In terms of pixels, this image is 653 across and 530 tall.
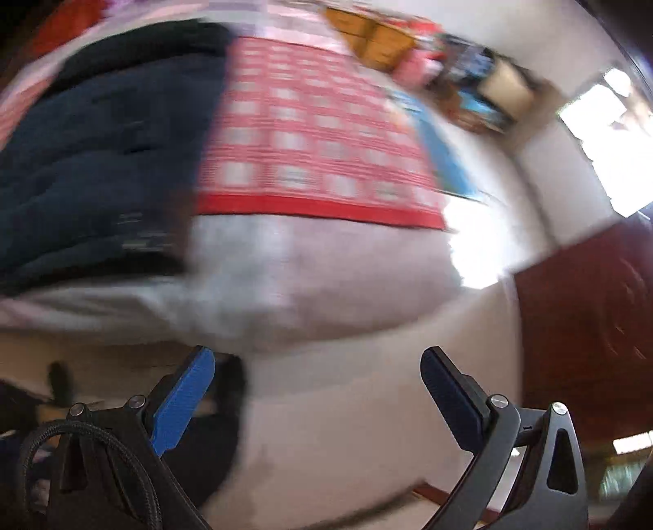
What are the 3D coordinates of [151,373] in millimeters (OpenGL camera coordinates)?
(-522, -298, -596)

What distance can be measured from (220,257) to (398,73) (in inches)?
98.16

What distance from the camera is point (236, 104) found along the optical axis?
0.360m

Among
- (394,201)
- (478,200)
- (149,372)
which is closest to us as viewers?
(394,201)

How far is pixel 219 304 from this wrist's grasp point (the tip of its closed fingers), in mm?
183

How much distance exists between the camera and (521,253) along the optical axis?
1512 mm

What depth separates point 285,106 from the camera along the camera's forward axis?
1.324 ft

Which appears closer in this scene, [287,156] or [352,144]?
[287,156]

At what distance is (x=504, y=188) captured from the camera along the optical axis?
1.805 m

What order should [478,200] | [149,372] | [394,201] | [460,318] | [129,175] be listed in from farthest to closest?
1. [478,200]
2. [460,318]
3. [149,372]
4. [394,201]
5. [129,175]

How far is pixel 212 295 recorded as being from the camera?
263 millimetres

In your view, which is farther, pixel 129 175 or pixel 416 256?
pixel 416 256

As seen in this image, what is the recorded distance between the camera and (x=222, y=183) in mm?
302

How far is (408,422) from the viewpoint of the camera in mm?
807

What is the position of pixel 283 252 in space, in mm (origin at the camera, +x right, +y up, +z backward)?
(-48, 29, -304)

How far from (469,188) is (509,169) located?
2.269 meters

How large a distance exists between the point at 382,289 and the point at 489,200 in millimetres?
1786

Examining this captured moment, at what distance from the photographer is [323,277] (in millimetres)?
321

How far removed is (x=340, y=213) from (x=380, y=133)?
27.3 centimetres

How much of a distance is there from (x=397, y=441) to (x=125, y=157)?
3.573 ft

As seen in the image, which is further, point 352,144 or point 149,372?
point 149,372

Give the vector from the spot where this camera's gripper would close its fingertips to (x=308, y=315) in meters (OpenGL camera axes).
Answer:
(-0.019, -0.015, -0.196)

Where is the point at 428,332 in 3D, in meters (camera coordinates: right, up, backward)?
(0.445, -0.239, -0.976)

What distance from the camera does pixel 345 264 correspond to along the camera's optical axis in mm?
337

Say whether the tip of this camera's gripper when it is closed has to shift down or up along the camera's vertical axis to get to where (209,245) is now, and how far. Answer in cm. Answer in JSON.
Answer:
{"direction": "up", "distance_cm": 7.2}

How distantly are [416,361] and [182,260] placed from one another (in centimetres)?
92.1

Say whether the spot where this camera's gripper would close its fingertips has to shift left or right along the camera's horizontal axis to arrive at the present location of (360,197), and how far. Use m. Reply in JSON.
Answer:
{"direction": "right", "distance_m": 0.058}
